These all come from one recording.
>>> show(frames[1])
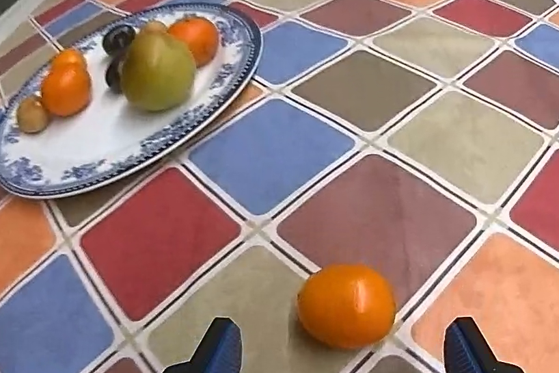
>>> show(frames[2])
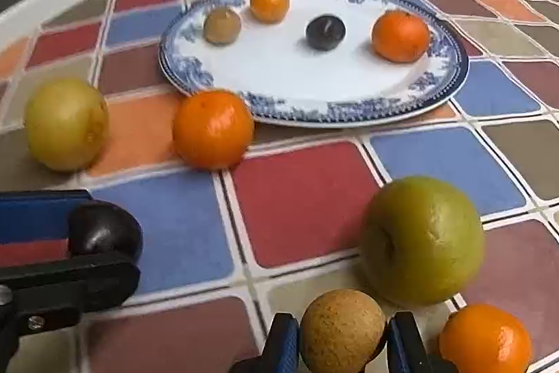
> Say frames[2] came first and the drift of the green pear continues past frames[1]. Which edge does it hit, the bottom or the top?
The top.
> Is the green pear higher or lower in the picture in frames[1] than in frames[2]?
Higher.
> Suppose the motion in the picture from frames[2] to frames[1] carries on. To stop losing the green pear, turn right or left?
Left.
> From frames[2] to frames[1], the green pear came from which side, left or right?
Right.
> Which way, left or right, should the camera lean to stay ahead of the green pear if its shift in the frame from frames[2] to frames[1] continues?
Left.
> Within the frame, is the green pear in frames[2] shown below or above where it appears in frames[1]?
Below.
